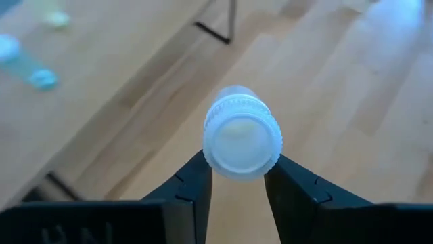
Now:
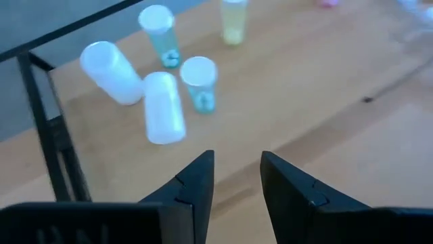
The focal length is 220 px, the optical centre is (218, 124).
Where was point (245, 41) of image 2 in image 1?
[70, 21]
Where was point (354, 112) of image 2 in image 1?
[219, 57]
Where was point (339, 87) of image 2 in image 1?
[155, 31]
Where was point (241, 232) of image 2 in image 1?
[154, 188]
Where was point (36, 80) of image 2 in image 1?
out of view
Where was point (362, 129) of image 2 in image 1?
[228, 68]
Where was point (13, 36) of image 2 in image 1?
out of view
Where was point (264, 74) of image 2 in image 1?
[92, 41]
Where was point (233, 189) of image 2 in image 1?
[136, 156]
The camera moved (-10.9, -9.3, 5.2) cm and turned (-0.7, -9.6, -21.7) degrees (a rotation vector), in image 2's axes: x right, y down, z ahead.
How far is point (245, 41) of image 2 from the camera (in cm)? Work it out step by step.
In image 1: (70, 21)
Lens distortion: small
Without the rotation = (70, 21) rotated by (0.7, 9.6, 21.7) degrees = (161, -12)
Disparity in x = 161 − 245 = -84 px
Pixels from centre = 161 − 218 = -57 px
Depth = (focal length × move right − pixels from centre × move ahead) / disparity = (220 × (-10.9) − (-57) × 5.2) / (-84) = (-2398 − (-296.4)) / (-84) = -2101.6 / (-84) = 25.0 cm
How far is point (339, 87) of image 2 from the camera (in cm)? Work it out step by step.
In image 1: (155, 31)
Lens distortion: small
Without the rotation = (155, 31) rotated by (0.7, 9.6, 21.7) degrees = (231, 20)
Disparity in x = 231 − 339 = -108 px
Pixels from centre = 231 − 218 = 13 px
Depth = (focal length × move right − pixels from centre × move ahead) / disparity = (220 × (-10.9) − 13 × 5.2) / (-108) = (-2398 − 67.6) / (-108) = -2465.6 / (-108) = 22.8 cm
